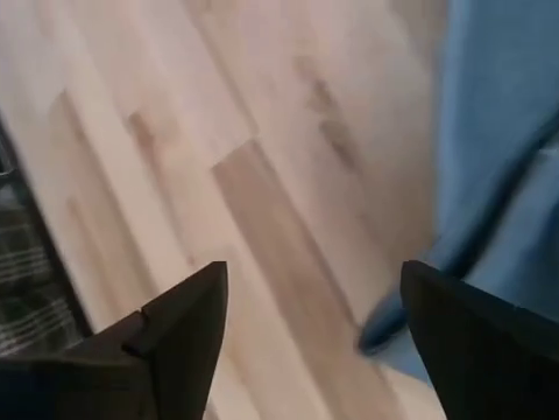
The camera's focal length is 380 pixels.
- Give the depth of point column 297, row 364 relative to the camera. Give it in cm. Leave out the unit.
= 22.9
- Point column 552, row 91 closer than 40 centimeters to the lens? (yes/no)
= Yes
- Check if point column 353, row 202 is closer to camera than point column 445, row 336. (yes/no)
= No
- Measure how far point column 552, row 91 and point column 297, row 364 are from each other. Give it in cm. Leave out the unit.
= 18.9
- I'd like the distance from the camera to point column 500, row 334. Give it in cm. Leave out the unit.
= 6.5
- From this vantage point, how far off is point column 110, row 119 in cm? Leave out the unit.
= 27.5
